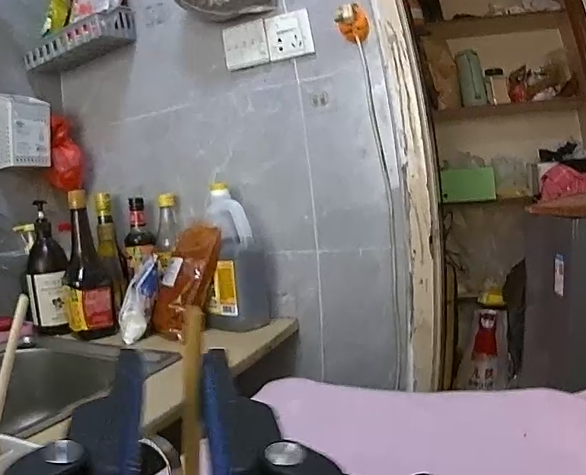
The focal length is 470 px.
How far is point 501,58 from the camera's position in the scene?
6.157 ft

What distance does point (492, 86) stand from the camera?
6.143 feet

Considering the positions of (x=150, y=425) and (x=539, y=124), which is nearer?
(x=150, y=425)

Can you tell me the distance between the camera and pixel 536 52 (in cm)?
181.2

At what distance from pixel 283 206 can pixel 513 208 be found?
1.465 meters

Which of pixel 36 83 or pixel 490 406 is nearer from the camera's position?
pixel 490 406

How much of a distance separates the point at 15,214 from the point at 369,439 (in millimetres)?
833

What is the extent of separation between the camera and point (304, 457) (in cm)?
7.9

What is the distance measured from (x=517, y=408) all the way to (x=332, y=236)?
479 millimetres

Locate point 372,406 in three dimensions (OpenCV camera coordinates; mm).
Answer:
(86, 165, 445)

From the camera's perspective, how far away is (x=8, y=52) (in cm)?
84.6

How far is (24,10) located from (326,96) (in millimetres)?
745

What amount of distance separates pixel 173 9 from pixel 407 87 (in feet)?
1.636

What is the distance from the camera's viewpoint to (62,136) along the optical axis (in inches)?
36.01

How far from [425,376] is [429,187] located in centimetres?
32.6

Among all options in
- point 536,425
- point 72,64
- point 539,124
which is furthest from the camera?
point 539,124

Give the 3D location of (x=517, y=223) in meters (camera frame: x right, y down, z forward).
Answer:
(1.011, -0.063, 1.904)

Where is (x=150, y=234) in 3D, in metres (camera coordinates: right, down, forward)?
(-0.286, -0.006, 0.912)

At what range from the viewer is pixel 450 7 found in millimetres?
1902

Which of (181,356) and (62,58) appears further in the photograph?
(62,58)

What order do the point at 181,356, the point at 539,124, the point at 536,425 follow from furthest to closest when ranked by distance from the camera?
the point at 539,124
the point at 181,356
the point at 536,425

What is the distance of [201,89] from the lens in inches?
34.24

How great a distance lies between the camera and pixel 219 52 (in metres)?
0.848
